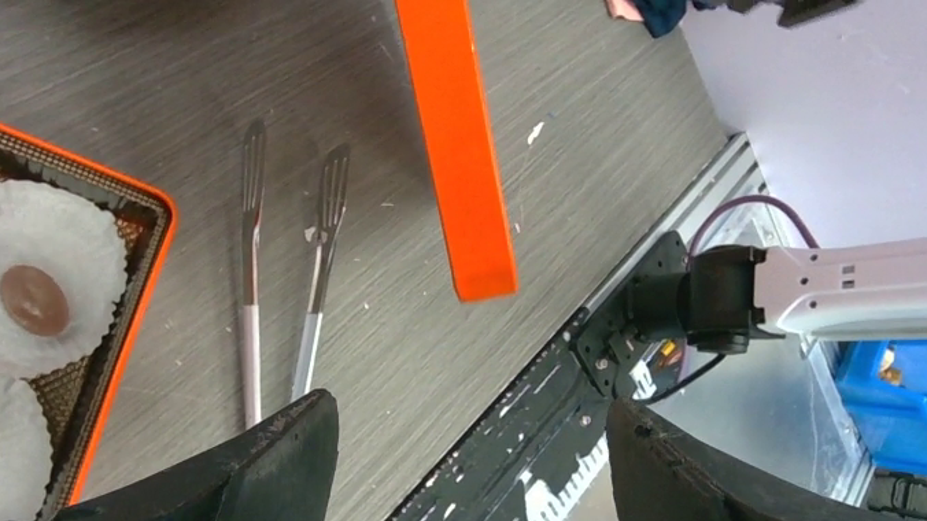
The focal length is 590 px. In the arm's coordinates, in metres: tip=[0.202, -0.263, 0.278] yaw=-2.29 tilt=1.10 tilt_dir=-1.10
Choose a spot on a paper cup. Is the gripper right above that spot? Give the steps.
Paper cup: pixel (17, 222)
Going straight down, the gripper lands at: (218, 398)
Gap right in the image: about -0.104 m
Gap up in the image: about 0.088 m
Image right, in the arm's axes = (cos(yaw), sin(yaw)) = (cos(-2.29), sin(-2.29)) = (-0.659, -0.752)
Image up, in the arm's axes = (-sin(yaw), cos(yaw)) = (0.752, -0.659)
Move = gap right * image right + gap up * image up = -0.104 * (-0.659, -0.752) + 0.088 * (0.752, -0.659) = (0.135, 0.020) m
New position = tip + move = (0.202, -0.263) + (0.135, 0.020) = (0.337, -0.243) m
Distance to move = sqrt(0.135^2 + 0.020^2) = 0.136 m
Lined up (within 0.02 m)? 0.136 >= 0.02, so no
